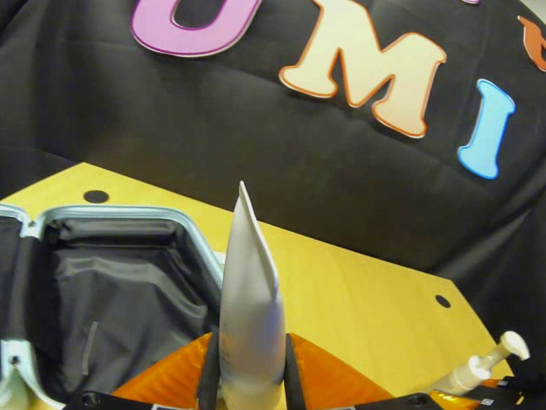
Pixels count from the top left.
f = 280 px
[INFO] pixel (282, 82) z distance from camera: 19 inches.
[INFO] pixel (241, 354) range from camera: 4 inches.
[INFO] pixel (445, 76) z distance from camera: 19 inches.
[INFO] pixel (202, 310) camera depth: 12 inches.
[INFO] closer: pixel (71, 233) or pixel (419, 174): Pixel (71, 233).
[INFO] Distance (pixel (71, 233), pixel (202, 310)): 9 inches.
